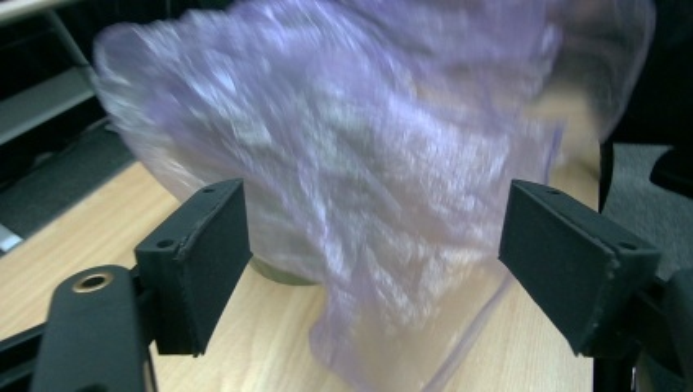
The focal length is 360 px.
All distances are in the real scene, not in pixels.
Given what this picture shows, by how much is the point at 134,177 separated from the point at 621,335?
0.57m

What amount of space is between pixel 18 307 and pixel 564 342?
0.51 m

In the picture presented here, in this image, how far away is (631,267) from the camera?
66mm

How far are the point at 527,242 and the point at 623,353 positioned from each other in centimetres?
3.0

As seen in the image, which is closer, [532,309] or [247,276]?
[532,309]

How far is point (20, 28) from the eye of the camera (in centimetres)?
161.9

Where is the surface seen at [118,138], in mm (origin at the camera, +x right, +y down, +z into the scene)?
(-1270, -322, 1970)

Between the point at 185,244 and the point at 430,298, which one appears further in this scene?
the point at 430,298

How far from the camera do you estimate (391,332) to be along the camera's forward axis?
0.932ft

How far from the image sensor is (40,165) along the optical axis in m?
1.84

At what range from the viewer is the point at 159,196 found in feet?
1.54

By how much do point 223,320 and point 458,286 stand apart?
21.3 centimetres

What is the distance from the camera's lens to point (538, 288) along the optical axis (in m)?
0.09

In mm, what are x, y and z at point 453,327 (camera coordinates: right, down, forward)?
(89, 109, 289)

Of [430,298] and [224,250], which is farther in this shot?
[430,298]

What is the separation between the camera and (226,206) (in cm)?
8.9

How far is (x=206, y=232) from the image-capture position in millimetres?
78
